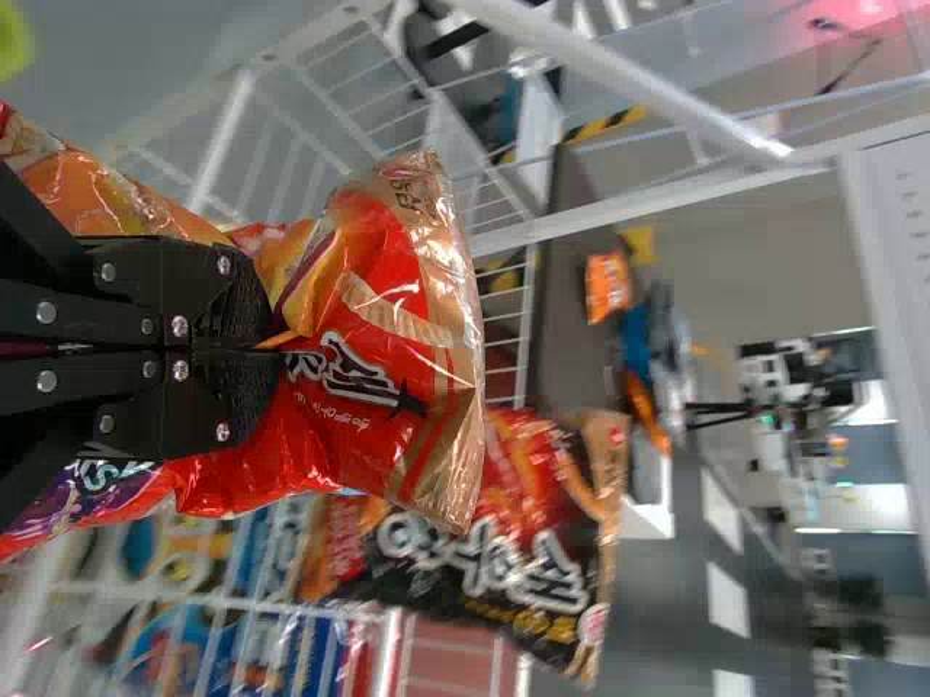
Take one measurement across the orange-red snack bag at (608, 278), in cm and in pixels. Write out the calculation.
Physical size ≈ 16.5 cm
Opposite edges: (608, 253), (608, 315)
Size in pixels = 315 - 253 = 62 px
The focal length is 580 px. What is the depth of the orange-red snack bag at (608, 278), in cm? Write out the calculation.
Distance = focal length × physical size / size in pixels = 580 × 16.5 / 62 = 154.4 cm
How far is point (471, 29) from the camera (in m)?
2.287
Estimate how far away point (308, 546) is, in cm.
38.5
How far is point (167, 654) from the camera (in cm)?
40.8
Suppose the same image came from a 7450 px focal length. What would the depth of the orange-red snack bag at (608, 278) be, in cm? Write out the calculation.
Distance = focal length × physical size / size in pixels = 7450 × 16.5 / 62 = 1982.7 cm
